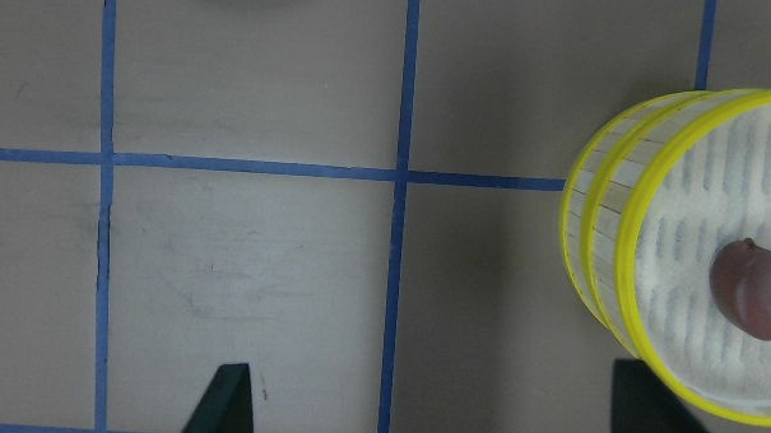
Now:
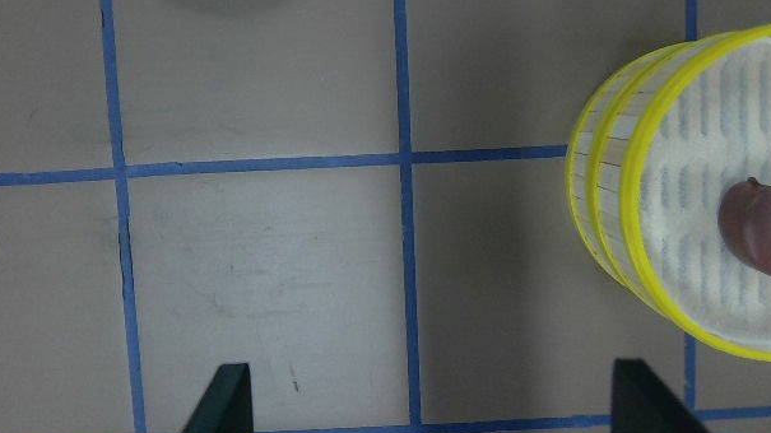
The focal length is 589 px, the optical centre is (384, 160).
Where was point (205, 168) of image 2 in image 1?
[196, 164]
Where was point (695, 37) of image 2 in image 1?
[705, 86]
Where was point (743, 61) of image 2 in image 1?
[753, 120]
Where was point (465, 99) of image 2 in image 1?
[468, 123]
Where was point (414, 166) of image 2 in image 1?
[409, 184]
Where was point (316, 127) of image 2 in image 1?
[314, 135]
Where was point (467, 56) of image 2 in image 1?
[475, 79]
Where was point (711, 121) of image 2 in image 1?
[714, 176]
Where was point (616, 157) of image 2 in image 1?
[616, 203]
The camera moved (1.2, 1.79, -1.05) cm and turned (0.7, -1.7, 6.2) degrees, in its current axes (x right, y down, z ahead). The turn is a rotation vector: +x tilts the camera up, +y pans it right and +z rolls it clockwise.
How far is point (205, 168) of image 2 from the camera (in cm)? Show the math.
Same point in image 1: (196, 164)
Lens distortion: small
Corrected for the turn = (196, 164) rotated by (-0.7, 1.7, -6.2) degrees = (217, 190)
Disparity in y = 190 - 168 = 22 px
Pixels from centre = 190 - 160 = 30 px
Depth = (focal length * move down - pixels from centre * move ahead) / disparity = (589 * 1.79 - 30 * (-1.05)) / 22 = (1054.31 - (-31.5)) / 22 = 1085.81 / 22 = 49.4 cm
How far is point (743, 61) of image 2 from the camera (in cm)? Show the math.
Same point in image 1: (753, 120)
Lens distortion: small
Corrected for the turn = (753, 120) rotated by (-0.7, 1.7, -6.2) degrees = (771, 85)
Disparity in x = 771 - 743 = 28 px
Pixels from centre = 771 - 384 = 387 px
Depth = (focal length * move right - pixels from centre * move ahead) / disparity = (589 * 1.2 - 387 * (-1.05)) / 28 = (706.8 - (-406.35)) / 28 = 1113.15 / 28 = 39.8 cm
